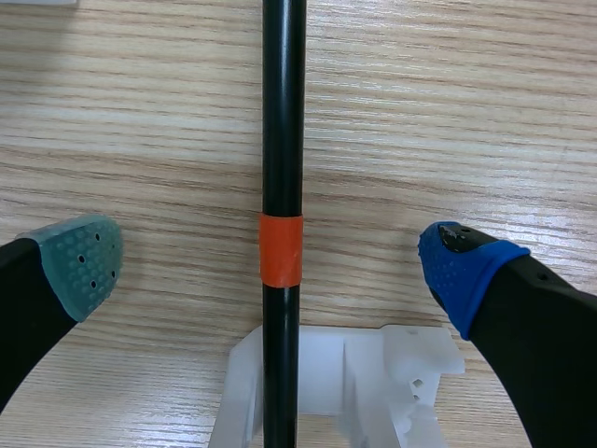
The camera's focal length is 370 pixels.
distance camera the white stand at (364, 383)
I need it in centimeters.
approximately 12.6 centimeters
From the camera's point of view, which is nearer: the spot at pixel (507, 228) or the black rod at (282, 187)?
the black rod at (282, 187)
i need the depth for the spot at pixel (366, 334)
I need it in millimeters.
approximately 144 millimeters
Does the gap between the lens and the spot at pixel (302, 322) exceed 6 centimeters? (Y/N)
Y
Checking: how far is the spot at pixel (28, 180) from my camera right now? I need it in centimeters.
approximately 12.9 centimeters
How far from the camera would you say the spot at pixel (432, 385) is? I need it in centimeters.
approximately 13.4 centimeters
